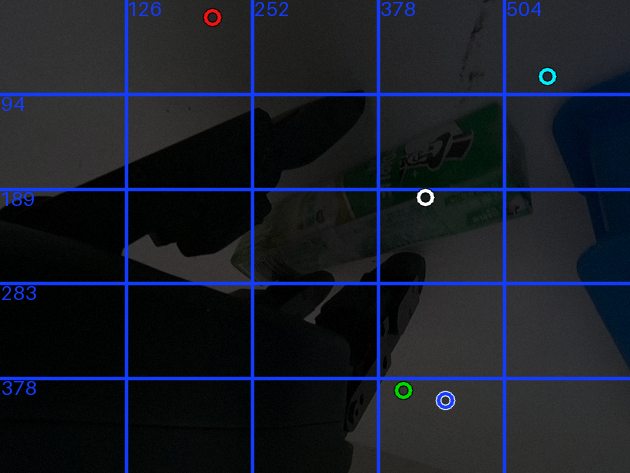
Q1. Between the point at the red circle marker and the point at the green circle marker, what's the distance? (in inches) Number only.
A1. 12.8

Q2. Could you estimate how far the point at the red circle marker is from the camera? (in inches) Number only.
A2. 6.0

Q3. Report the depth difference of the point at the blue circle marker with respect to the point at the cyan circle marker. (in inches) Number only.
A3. 8.4

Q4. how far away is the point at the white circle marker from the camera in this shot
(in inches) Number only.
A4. 5.2

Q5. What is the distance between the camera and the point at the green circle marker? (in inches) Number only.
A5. 13.9

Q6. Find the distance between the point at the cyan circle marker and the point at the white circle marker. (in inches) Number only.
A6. 2.3

